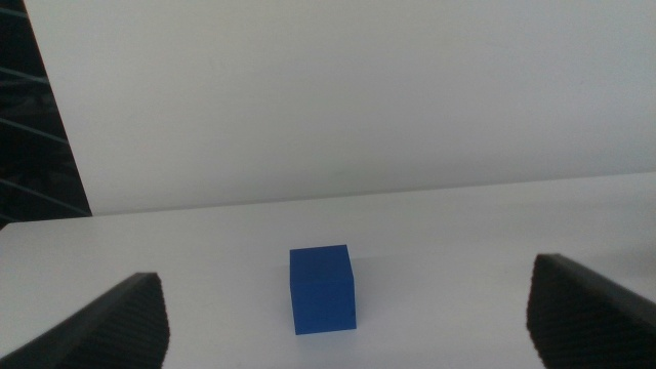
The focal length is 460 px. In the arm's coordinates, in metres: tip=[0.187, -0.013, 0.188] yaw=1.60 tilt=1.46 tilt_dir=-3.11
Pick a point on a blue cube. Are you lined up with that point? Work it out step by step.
Blue cube: at (323, 289)
Where the gripper would land if lowered straight down: below the picture
Gap right in the picture ≈ -0.009 m
Gap up in the picture ≈ 0.186 m
Picture right, in the arm's axes = (cos(yaw), sin(yaw)) = (cos(1.60), sin(1.60)) = (-0.029, 1.000)
Picture up, in the arm's axes = (-sin(yaw), cos(yaw)) = (-1.000, -0.029)
Move = gap right × picture right + gap up × picture up = -0.009 × (-0.029, 1.000) + 0.186 × (-1.000, -0.029) = (-0.186, -0.014) m
Goal = tip + move = (0.187, -0.013) + (-0.186, -0.014) = (0.001, -0.027) m
Length of the move = √((-0.186)² + (-0.014)²) = 0.187 m
Lined up (within 0.02 m)? 0.187 ≥ 0.02, so no
